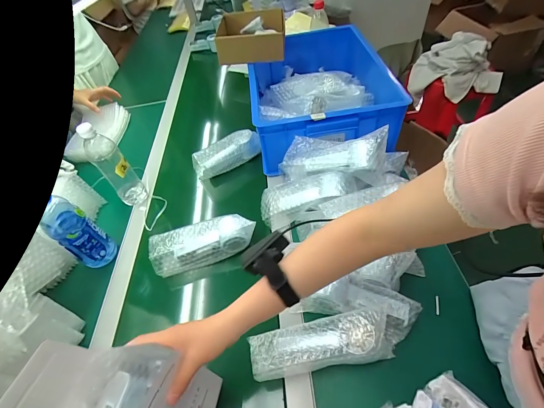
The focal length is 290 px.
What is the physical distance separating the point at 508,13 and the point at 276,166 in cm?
210.3

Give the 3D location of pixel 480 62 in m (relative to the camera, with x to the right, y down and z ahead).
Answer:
(0.846, -0.576, 1.162)

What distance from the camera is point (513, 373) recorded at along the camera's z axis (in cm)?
33.6

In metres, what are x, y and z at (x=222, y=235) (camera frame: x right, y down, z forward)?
(-0.098, 0.063, 0.570)

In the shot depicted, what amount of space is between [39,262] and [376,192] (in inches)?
22.42

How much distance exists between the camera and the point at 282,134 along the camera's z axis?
640mm

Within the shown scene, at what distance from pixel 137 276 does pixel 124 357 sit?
460mm

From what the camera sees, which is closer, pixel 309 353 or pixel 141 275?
pixel 309 353

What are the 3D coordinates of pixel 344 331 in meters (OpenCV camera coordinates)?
(0.107, 0.187, 0.421)

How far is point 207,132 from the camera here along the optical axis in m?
1.54

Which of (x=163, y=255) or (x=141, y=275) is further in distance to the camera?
(x=141, y=275)

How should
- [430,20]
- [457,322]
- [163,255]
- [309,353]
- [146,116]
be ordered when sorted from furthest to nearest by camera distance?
[430,20] > [146,116] > [163,255] > [457,322] > [309,353]

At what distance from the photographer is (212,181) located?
789 mm

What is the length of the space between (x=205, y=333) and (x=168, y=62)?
5.278 ft

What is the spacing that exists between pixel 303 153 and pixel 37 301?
535mm

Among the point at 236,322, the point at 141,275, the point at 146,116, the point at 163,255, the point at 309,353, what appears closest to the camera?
the point at 236,322

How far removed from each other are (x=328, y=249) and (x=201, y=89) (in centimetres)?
136.0

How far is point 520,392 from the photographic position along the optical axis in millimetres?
326

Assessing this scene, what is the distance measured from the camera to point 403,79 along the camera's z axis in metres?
1.50

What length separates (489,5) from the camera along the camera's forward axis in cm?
191.6

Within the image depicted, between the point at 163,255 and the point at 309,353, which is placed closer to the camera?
the point at 309,353

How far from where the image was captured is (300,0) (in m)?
1.26

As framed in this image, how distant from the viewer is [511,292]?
39.0cm
